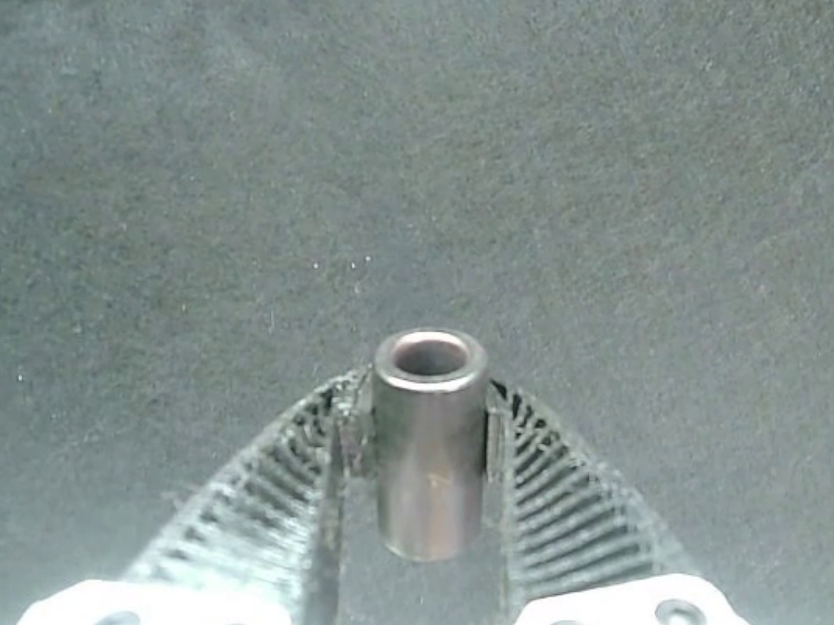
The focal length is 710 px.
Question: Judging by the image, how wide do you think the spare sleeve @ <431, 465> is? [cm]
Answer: Somewhere near 2.0cm.

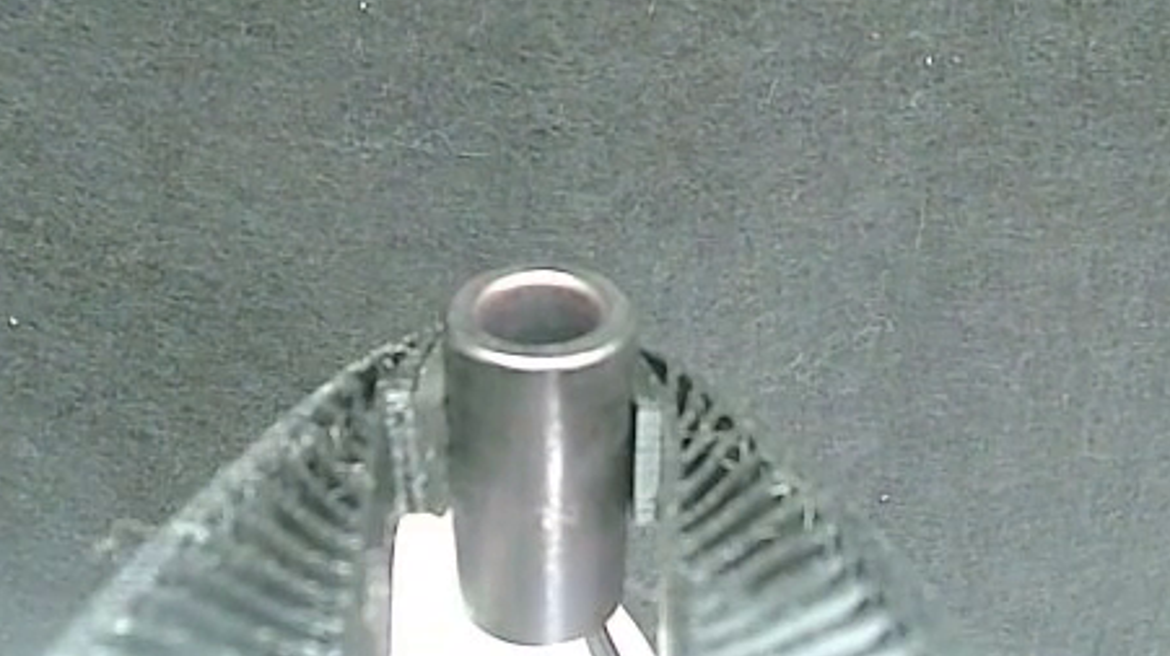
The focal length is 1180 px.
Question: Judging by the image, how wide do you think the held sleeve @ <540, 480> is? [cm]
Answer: Somewhere near 1.9cm.

